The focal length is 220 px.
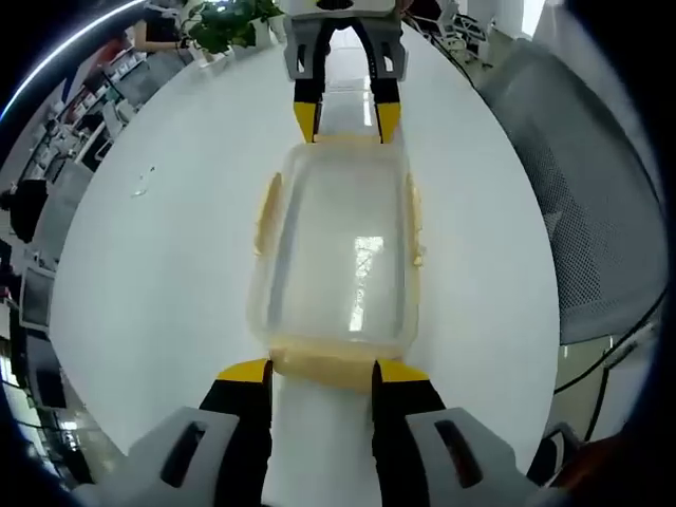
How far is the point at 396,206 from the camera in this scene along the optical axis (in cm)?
18.9

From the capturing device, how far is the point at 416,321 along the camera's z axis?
0.16 metres

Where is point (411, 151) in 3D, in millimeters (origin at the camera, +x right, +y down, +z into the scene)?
(88, -116, 219)

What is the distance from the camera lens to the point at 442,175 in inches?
7.97

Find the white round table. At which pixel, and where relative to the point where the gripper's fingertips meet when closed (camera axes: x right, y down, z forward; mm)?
(169,296), offset (-179, -5, 76)

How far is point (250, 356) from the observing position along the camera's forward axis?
0.17 m

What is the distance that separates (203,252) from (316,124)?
0.573 feet

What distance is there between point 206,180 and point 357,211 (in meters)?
0.21

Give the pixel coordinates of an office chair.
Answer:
(592, 201)

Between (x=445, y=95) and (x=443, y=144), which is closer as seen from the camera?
(x=443, y=144)

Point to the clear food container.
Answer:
(336,254)

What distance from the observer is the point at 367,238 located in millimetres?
185

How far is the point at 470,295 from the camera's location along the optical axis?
159mm

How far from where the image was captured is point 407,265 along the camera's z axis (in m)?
0.17

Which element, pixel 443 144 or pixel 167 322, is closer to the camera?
pixel 167 322

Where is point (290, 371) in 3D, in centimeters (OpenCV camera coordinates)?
(-2.3, 6.5, 11.3)

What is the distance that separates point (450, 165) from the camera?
0.676 feet

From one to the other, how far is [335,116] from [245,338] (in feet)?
0.92

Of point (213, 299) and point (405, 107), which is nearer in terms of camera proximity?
point (213, 299)

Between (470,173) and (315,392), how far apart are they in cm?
26.1
